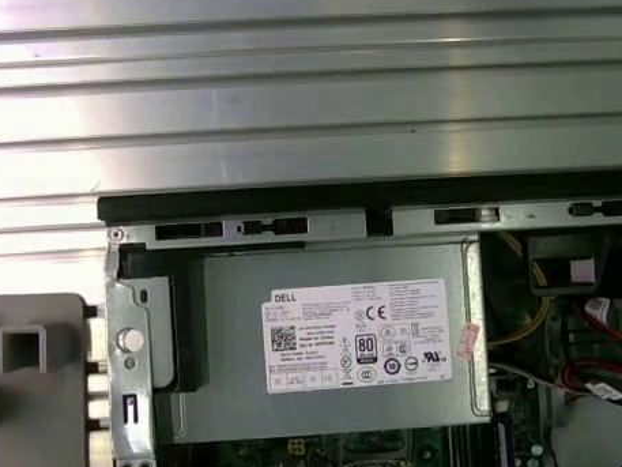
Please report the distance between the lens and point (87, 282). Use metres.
0.368 m.
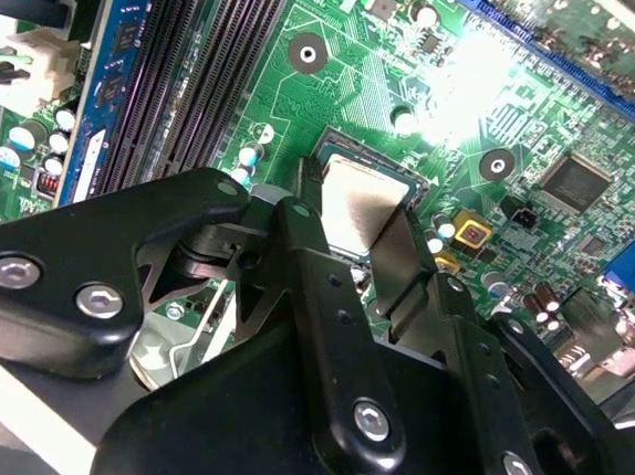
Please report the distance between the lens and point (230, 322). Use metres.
0.171 m.
